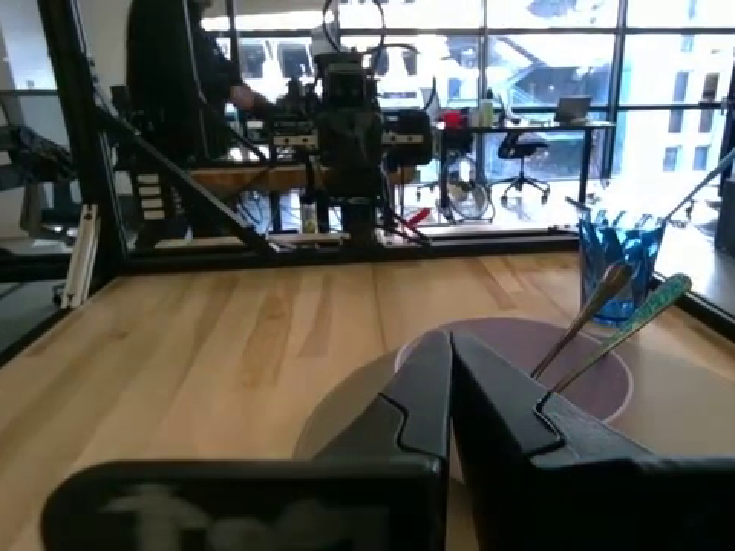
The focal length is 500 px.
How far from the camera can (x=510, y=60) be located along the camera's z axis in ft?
12.656

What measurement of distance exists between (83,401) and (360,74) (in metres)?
0.431

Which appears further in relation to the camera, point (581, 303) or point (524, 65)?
point (524, 65)

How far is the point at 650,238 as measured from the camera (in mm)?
478

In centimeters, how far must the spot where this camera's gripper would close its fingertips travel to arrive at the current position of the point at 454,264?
64.6

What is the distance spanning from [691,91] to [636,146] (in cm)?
62.8

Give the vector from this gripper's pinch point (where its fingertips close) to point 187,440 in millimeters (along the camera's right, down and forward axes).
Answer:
(-155, 107, 280)

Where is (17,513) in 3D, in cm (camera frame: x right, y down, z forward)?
(-21.7, 14.9, 33.0)

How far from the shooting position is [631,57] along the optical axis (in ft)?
12.619

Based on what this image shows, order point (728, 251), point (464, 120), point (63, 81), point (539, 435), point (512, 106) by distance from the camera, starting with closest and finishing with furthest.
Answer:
point (539, 435) → point (63, 81) → point (728, 251) → point (464, 120) → point (512, 106)

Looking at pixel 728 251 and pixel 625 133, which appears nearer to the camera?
pixel 728 251

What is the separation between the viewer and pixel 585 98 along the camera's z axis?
12.016 ft

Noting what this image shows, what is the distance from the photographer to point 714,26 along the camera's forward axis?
3770 millimetres

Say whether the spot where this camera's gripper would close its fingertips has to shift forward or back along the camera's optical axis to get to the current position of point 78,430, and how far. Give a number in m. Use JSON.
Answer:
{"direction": "forward", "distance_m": 0.299}

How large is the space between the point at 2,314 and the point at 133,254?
7.05 inches

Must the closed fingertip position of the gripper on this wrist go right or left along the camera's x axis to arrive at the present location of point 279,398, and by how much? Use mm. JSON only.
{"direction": "left", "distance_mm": 94}

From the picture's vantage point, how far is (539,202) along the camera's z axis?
409.1 cm

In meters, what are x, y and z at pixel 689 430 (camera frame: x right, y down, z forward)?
(0.242, 0.117, 0.351)

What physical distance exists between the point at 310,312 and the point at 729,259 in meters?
3.482

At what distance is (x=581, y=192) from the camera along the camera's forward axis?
408.8 cm

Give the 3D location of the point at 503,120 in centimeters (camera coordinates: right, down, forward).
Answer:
(106.9, -122.1, 381.2)

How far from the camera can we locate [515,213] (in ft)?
12.492

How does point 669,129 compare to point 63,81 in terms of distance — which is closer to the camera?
point 63,81

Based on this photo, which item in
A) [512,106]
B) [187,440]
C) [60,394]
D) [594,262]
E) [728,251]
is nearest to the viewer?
[187,440]

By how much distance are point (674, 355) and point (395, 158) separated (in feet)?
1.225

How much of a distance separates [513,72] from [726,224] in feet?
6.376

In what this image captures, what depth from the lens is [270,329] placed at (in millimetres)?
564
